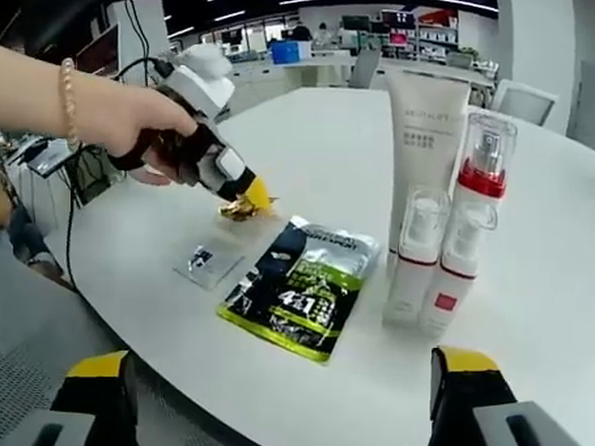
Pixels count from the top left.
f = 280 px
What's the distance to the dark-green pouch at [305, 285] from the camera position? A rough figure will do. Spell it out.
twenty-six centimetres

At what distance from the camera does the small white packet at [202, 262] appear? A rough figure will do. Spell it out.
thirty centimetres

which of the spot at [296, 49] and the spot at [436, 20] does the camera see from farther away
the spot at [436, 20]

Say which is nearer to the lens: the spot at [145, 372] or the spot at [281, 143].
the spot at [145, 372]

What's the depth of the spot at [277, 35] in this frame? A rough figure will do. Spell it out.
four hundred seventy centimetres

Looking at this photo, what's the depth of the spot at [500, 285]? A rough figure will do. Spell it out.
twenty-three centimetres

